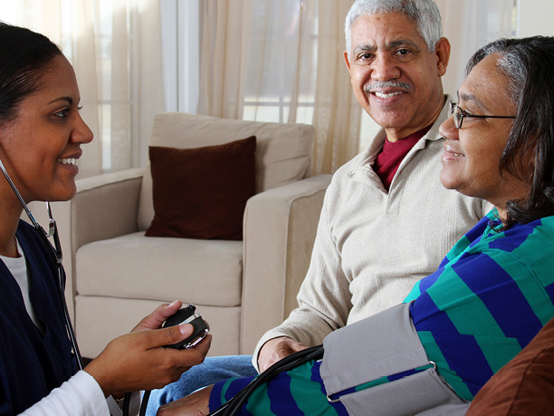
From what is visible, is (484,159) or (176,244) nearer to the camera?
(484,159)

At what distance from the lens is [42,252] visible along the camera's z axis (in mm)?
1200

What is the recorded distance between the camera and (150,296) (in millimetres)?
2484

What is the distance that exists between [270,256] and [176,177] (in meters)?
0.71

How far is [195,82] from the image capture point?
12.8ft

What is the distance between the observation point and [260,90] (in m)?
3.73

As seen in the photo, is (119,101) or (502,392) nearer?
(502,392)

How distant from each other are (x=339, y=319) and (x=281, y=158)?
5.22 ft

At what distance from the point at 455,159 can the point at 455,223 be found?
10.1 inches

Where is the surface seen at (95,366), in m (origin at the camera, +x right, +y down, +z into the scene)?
(-0.25, 0.22, 0.89)

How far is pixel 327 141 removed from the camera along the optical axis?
3.55 meters

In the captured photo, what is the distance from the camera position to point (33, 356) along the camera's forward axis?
3.08 feet

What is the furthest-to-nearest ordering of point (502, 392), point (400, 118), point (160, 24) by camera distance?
point (160, 24) > point (400, 118) > point (502, 392)

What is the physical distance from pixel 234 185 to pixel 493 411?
233 centimetres

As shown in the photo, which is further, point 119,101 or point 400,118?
point 119,101

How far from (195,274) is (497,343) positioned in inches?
69.1

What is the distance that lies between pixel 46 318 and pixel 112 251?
1.44 metres

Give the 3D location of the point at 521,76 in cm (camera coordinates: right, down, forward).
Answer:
(35, -19, 92)

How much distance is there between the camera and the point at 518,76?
36.7 inches

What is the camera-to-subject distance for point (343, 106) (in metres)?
3.53

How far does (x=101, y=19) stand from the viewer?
3817 millimetres

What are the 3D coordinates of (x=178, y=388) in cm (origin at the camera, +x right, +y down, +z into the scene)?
(-18, 33, 117)

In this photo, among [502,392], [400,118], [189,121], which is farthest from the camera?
[189,121]
